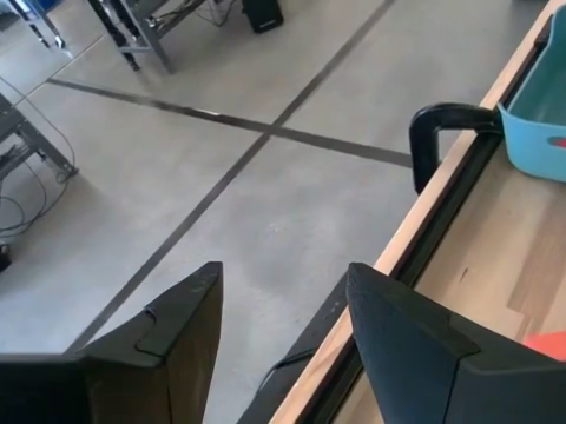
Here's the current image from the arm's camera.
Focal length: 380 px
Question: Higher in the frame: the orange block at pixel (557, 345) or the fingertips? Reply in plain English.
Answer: In the frame, the fingertips appear higher than the orange block at pixel (557, 345).

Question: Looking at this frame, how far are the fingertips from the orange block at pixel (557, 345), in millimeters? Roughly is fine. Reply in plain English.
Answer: Distance from the fingertips to the orange block at pixel (557, 345): 252 mm.

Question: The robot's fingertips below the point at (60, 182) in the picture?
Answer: Yes.

